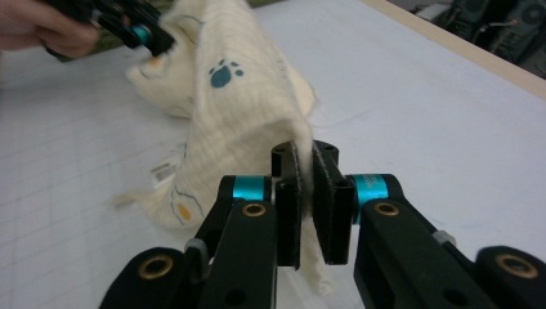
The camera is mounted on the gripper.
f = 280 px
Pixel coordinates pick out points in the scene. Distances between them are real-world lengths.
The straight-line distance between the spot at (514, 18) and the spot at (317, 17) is 1352mm.
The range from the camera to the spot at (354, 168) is 235mm.
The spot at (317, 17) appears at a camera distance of 412mm.
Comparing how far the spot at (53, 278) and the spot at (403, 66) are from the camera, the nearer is the spot at (53, 278).
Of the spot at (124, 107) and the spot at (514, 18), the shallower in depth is the spot at (124, 107).
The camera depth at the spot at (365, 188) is 80mm.
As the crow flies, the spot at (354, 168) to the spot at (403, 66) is 168mm.
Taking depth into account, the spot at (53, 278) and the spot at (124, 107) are 172mm apart.
